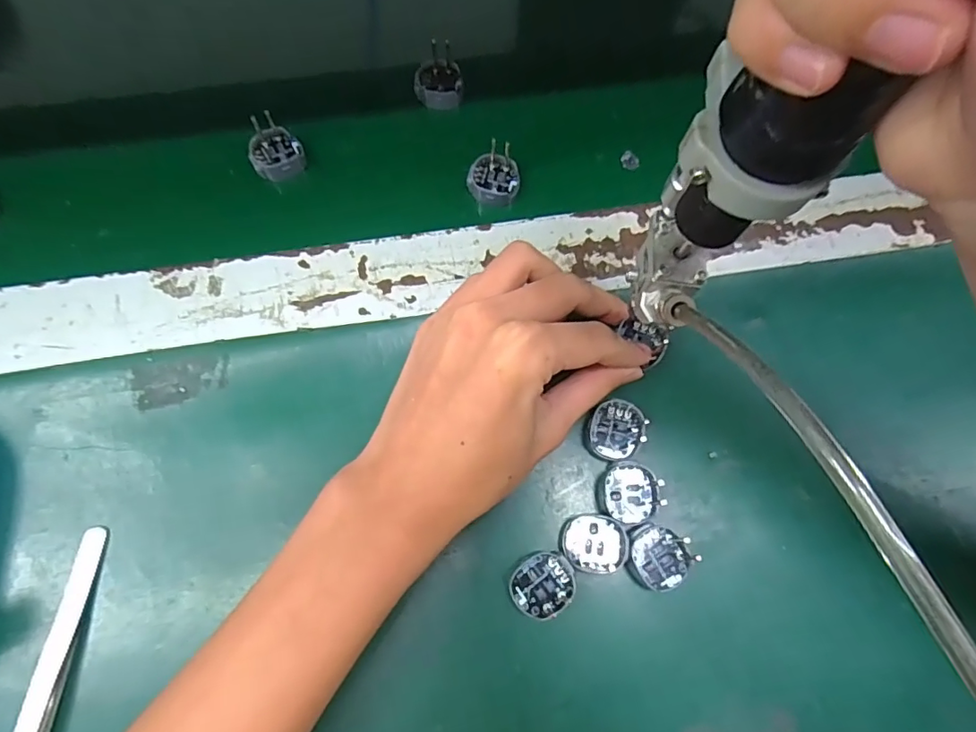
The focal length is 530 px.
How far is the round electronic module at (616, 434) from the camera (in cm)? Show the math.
Edges: (583, 430), (646, 430)
Real size ≈ 3.0 cm
Apparent size = 646 - 583 = 63 px
Depth = focal length · real size / apparent size = 530 · 3.0 / 63 = 25.2 cm
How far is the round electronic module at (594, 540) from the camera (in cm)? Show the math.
Edges: (559, 544), (628, 544)
Real size ≈ 3.1 cm
Apparent size = 628 - 559 = 69 px
Depth = focal length · real size / apparent size = 530 · 3.1 / 69 = 23.8 cm
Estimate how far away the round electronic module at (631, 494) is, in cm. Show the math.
Edges: (597, 499), (666, 499)
Real size ≈ 3.2 cm
Apparent size = 666 - 597 = 69 px
Depth = focal length · real size / apparent size = 530 · 3.2 / 69 = 24.6 cm
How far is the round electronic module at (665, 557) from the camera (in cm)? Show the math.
Edges: (629, 557), (701, 557)
Real size ≈ 3.3 cm
Apparent size = 701 - 629 = 72 px
Depth = focal length · real size / apparent size = 530 · 3.3 / 72 = 24.3 cm
